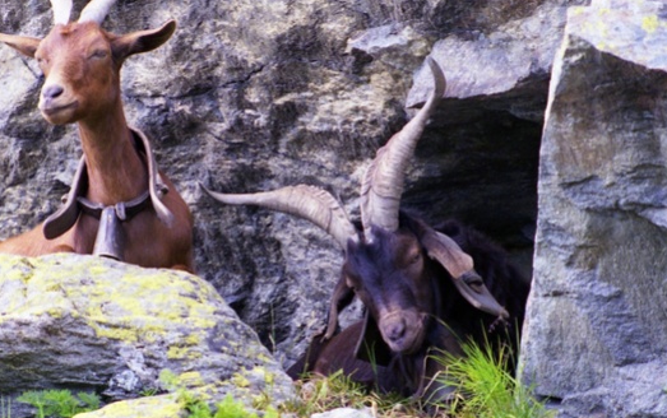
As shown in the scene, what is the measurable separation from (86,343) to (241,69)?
4.57 meters

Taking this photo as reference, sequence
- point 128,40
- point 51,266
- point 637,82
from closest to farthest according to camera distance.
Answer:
point 637,82 < point 51,266 < point 128,40

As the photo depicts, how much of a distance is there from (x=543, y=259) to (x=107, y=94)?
3805mm

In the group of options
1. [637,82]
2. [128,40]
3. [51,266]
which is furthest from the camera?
[128,40]

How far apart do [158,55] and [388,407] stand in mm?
4072

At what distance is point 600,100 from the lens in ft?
33.4

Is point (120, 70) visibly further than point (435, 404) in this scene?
Yes

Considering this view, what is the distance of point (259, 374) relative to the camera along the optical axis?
11230 mm

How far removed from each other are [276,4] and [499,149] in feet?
4.90

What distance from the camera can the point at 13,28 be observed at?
16234 millimetres

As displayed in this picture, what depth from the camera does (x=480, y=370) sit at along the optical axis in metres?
11.3

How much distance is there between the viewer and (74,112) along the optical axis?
13.5 meters

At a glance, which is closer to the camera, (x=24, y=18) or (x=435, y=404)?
(x=435, y=404)

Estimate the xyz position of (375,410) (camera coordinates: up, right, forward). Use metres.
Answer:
(-0.85, 0.18, 11.31)

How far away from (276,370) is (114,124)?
3202mm

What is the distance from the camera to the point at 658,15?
1048 cm

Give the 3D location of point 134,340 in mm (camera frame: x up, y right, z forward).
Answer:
(-548, -826, 11163)

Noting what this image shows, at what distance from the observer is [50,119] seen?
525 inches

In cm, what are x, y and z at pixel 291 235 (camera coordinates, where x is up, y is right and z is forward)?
(-15, -25, 1578)

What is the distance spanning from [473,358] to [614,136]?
1.75 metres

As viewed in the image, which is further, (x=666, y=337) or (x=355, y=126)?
(x=355, y=126)

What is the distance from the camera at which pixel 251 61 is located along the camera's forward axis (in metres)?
15.2

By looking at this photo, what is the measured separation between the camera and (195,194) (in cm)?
1604
